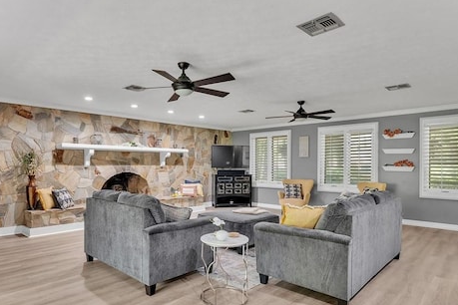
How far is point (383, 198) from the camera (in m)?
3.783
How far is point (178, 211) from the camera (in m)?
3.557
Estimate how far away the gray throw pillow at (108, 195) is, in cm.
384.8
